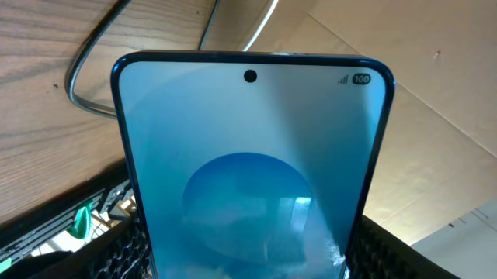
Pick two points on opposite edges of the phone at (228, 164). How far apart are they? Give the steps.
True size ≈ 7.4 cm
Edges: (127, 164), (373, 166)
Size in the image = √((373 − 127)² + (166 − 164)²) = 246 px
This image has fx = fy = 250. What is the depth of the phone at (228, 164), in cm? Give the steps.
Depth = focal length × true size ÷ size in the image = 250 × 7.4 ÷ 246 = 7.5 cm
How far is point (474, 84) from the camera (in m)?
0.691
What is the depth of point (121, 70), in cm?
6.6
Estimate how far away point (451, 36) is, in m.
0.677
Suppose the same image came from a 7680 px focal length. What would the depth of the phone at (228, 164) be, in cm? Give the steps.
Depth = focal length × true size ÷ size in the image = 7680 × 7.4 ÷ 246 = 231.0 cm
